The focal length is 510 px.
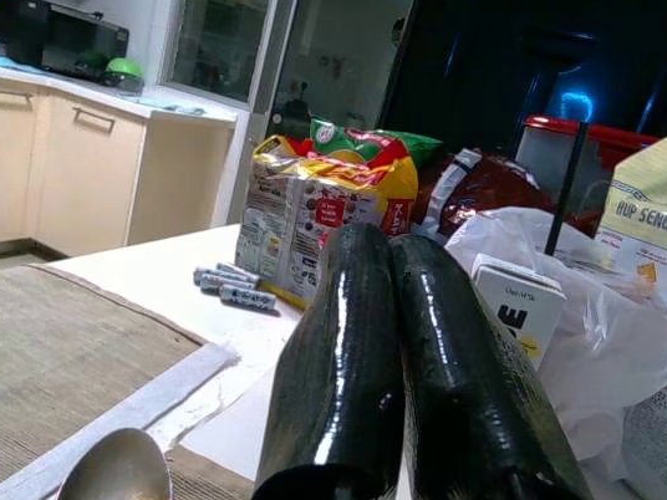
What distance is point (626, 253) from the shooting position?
1.052 feet

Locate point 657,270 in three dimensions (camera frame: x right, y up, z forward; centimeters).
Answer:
(19.6, -1.2, 29.9)

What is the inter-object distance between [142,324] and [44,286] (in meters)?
0.082

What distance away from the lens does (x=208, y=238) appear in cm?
56.2

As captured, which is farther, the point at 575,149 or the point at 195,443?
the point at 575,149

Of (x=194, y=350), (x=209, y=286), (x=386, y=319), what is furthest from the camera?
(x=209, y=286)

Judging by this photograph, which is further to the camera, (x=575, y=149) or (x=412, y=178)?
(x=412, y=178)

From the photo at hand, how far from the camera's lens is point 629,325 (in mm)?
245

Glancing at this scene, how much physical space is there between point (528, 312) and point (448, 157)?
276mm

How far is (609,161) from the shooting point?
0.400m

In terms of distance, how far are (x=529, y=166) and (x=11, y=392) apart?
0.417 m

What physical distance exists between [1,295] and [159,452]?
0.617ft

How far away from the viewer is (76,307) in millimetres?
347

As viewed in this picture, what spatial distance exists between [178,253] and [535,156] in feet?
1.152

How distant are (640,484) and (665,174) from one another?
19.8 centimetres

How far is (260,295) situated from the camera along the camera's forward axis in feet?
1.391

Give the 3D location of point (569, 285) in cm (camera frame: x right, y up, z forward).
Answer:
(12.2, -1.8, 25.8)

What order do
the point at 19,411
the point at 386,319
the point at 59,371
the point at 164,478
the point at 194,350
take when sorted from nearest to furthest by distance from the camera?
the point at 386,319
the point at 164,478
the point at 19,411
the point at 59,371
the point at 194,350

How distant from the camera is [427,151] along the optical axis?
0.491 m

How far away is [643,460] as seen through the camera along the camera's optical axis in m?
0.290

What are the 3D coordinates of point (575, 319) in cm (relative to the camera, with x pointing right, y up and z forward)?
(12.3, -3.5, 25.3)

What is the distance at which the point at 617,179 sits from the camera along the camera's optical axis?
1.153ft

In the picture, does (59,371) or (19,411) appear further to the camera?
(59,371)
